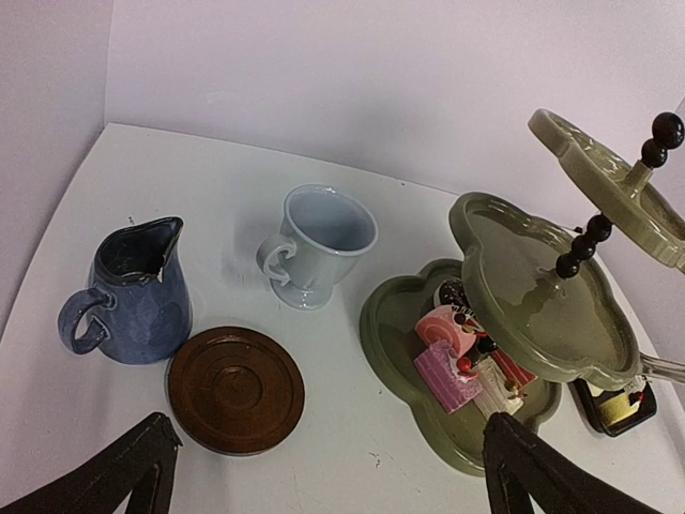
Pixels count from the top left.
Prompt: Next, the distance between the brown saucer at pixel <237, 388> and the pale mug at pixel <329, 229>. A rough figure will do.
Response: About 17 cm.

Prompt: Which is nearer in depth, the brown saucer or the pale mug at pixel <329, 229>?
Response: The brown saucer.

Prompt: Ignore everything else; how wide is the pale mug at pixel <329, 229>? A rough figure will do.
Response: About 7 cm.

Prompt: Need the pale mug at pixel <329, 229>'s length. A rough figure will do.
Response: About 11 cm.

Prompt: How far into the scene is the dark blue mug at pixel <134, 304>, counting from the camera? A rough figure will do.
Response: About 22 cm.

